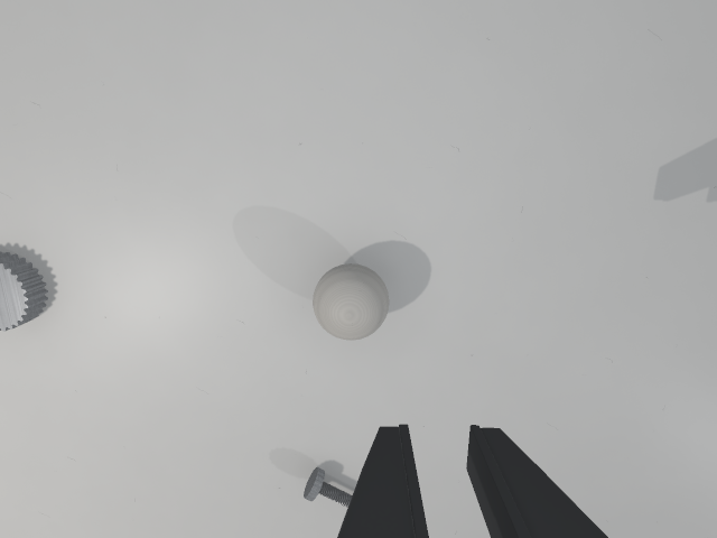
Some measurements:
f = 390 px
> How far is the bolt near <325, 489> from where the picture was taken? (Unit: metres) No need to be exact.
0.25 m
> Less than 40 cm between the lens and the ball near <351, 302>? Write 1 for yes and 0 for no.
1
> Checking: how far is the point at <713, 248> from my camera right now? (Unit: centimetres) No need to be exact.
22 cm
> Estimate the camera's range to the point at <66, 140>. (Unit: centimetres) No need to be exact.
21 cm
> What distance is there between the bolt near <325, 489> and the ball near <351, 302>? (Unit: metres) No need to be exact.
0.14 m
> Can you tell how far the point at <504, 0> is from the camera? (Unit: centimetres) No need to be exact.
19 cm
